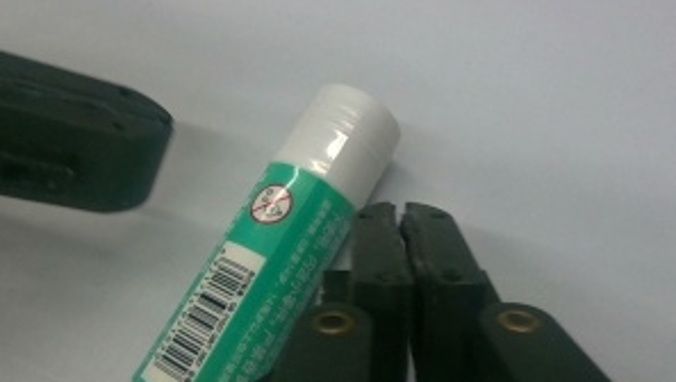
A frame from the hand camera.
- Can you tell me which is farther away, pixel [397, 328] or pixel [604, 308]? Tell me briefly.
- That's pixel [604, 308].
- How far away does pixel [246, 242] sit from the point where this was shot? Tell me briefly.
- Depth: 108 millimetres.
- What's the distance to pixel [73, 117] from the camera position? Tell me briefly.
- I'd estimate 103 millimetres.
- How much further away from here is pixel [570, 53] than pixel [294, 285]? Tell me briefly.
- by 40 millimetres
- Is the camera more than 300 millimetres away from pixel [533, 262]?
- No
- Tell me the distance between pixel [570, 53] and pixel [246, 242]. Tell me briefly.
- That's roughly 111 millimetres.
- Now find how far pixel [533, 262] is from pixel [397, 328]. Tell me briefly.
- My estimate is 64 millimetres.
